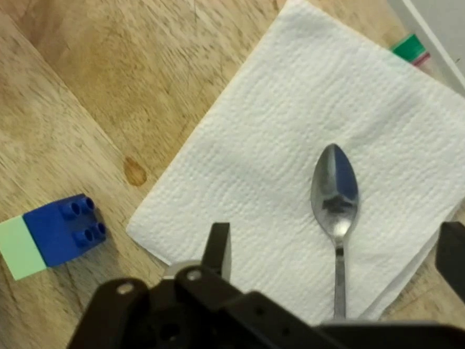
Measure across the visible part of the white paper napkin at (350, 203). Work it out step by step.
Real span ≈ 14.8 cm
Opposite edges: (212, 105), (425, 256)
Span in pixels = √((425 − 212)² + (256 − 105)²) = 261 px
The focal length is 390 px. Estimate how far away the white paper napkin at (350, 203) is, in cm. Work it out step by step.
Distance from the camera = focal length × real span ÷ span in pixels = 390 × 14.8 ÷ 261 = 22.1 cm
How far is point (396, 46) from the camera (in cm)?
20.8
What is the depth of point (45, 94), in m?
0.224
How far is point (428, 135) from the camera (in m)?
0.209
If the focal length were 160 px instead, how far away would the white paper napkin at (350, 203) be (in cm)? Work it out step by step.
Distance from the camera = focal length × real span ÷ span in pixels = 160 × 14.8 ÷ 261 = 9.1 cm
